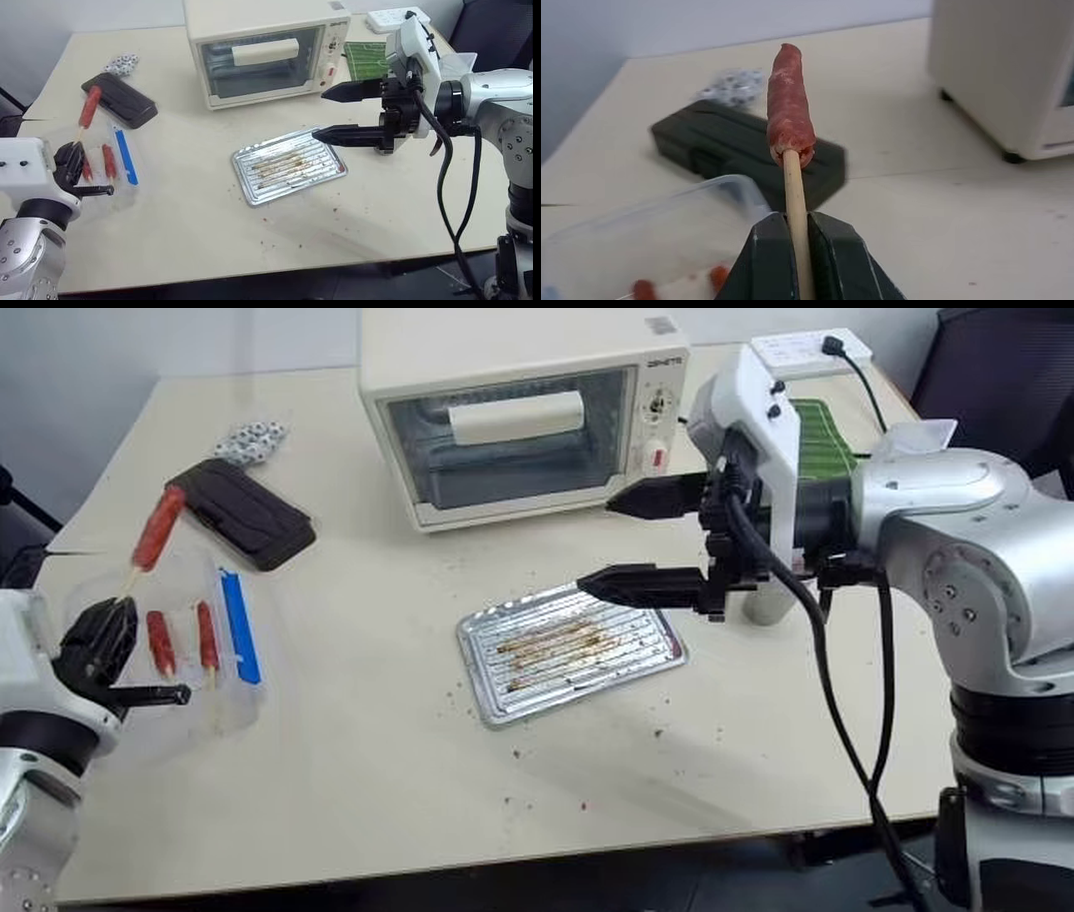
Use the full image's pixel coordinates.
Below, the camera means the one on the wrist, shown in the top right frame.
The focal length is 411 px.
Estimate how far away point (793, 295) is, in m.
0.07
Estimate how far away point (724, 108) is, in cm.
46.2
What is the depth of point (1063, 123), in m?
0.28
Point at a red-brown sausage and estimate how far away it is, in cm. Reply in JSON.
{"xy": [789, 103], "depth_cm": 13.9}
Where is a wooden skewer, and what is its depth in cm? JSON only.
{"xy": [797, 199], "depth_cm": 9.9}
